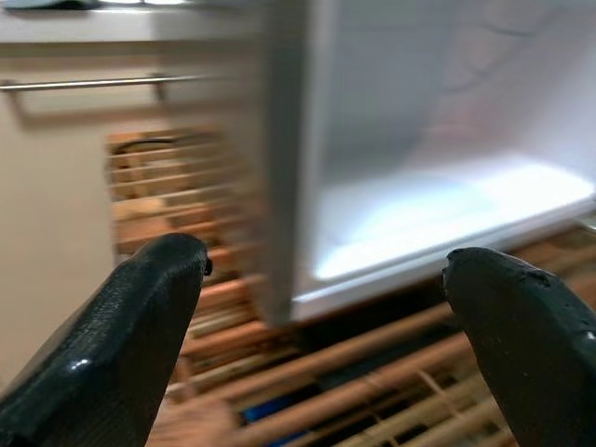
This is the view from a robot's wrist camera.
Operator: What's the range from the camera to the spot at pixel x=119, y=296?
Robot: About 6.5 cm.
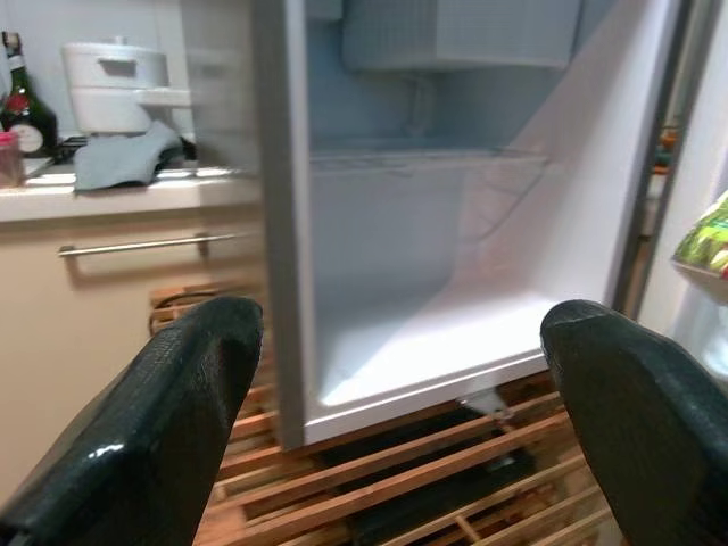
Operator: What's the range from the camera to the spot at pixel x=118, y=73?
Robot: About 84.0 cm.
